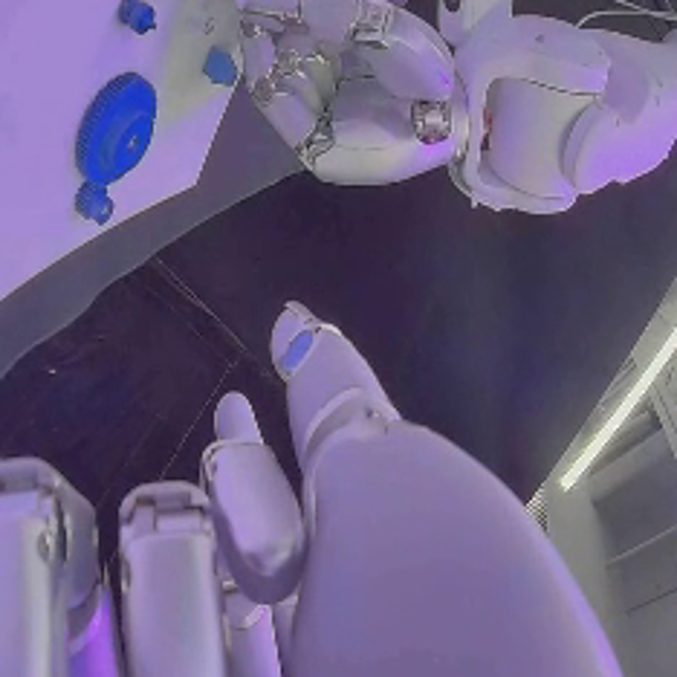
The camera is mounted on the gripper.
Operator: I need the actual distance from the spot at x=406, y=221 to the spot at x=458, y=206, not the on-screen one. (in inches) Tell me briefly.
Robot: Looks like 5.5 inches.
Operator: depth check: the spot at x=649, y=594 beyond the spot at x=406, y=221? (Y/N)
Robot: Y
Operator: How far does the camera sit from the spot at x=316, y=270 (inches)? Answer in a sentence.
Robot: The spot at x=316, y=270 sits about 40.5 inches away.
